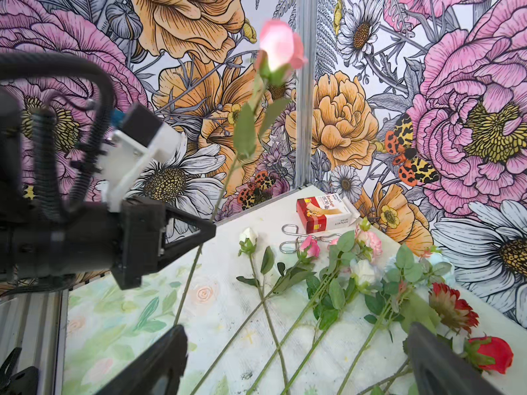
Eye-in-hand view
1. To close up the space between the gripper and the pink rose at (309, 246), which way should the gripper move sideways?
right
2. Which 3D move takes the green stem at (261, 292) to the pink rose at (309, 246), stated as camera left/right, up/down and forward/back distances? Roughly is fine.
right by 0.11 m, up by 0.08 m, forward by 0.05 m
